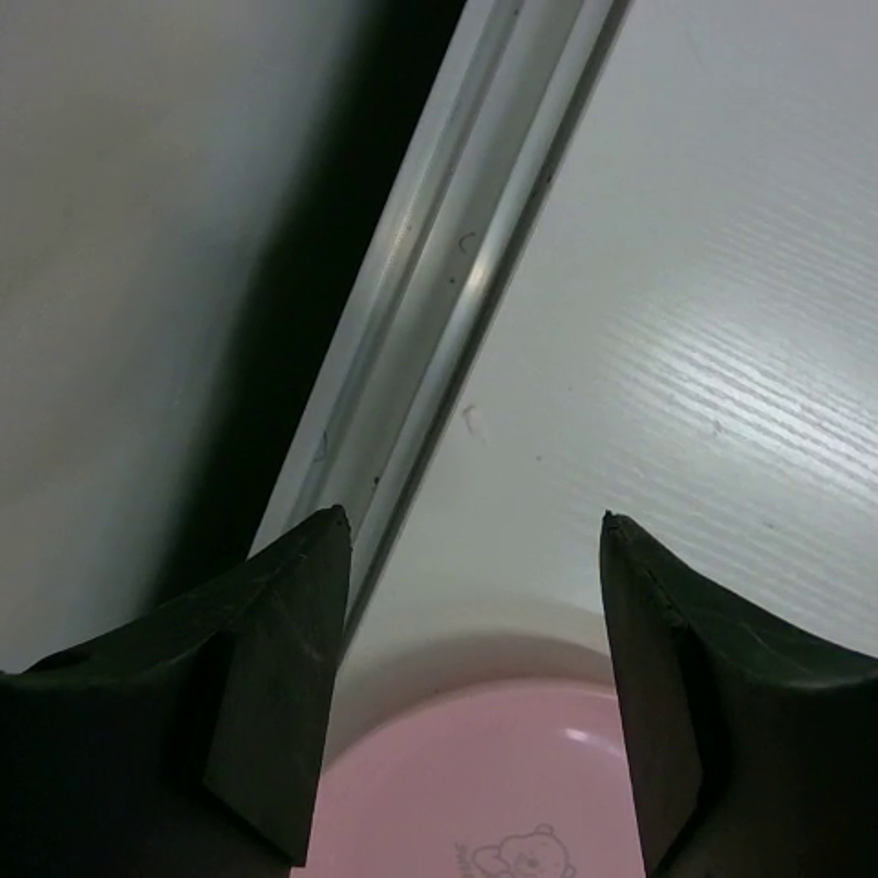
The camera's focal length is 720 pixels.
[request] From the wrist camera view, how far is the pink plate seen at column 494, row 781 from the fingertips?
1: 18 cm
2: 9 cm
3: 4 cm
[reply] 1
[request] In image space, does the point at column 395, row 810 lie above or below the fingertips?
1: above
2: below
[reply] 2
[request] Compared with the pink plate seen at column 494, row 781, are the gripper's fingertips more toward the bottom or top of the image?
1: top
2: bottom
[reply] 1
